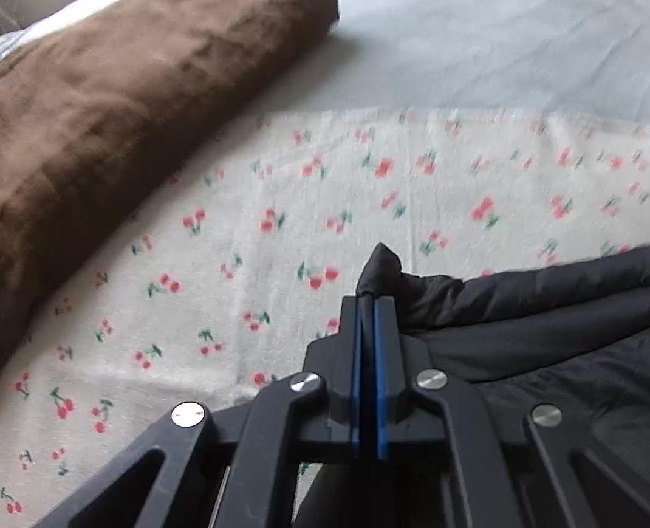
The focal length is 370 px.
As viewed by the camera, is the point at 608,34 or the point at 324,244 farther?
the point at 608,34

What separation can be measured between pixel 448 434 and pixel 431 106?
21.2 cm

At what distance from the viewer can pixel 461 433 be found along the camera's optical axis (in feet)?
0.204

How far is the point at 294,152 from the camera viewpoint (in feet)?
0.694

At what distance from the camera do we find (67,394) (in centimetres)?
14.6

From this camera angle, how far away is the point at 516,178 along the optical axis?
0.594 feet

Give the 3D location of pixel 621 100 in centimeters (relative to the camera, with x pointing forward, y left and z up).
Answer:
(21.0, -23.9, 12.7)

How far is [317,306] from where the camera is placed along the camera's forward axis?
0.159 metres

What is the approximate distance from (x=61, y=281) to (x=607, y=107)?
15.49 inches

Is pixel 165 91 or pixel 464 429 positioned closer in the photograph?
pixel 464 429

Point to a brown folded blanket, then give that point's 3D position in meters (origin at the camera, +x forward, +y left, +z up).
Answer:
[75, 149], at (0.183, 0.155, 0.063)

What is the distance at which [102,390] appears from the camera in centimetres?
14.7

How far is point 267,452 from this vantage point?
61 mm

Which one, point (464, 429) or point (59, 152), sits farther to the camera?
point (59, 152)

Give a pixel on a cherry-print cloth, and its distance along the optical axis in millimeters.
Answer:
(379,209), 182 millimeters

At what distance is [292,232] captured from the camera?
18.2 centimetres

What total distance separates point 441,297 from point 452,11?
0.319 metres

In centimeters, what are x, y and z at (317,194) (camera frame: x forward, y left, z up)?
(19.2, 0.4, 3.6)
